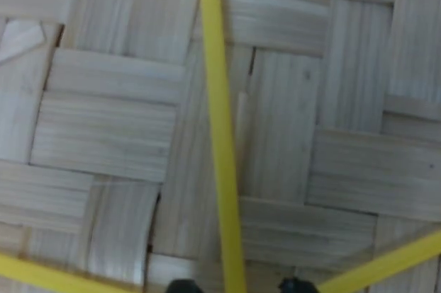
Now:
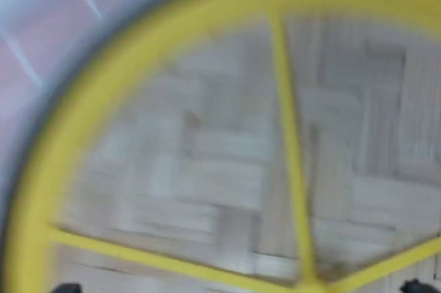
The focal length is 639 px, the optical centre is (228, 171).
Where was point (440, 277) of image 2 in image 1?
out of view
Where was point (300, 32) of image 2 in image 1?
out of view
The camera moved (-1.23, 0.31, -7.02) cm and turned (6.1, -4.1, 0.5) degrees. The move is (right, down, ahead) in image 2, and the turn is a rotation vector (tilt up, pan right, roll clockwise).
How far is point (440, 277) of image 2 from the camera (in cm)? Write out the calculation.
In image 1: out of view, so can't triangulate
Depth by eye ≈ 17.9 cm
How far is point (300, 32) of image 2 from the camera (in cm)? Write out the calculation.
In image 1: out of view, so can't triangulate
Depth by eye ≈ 19.1 cm
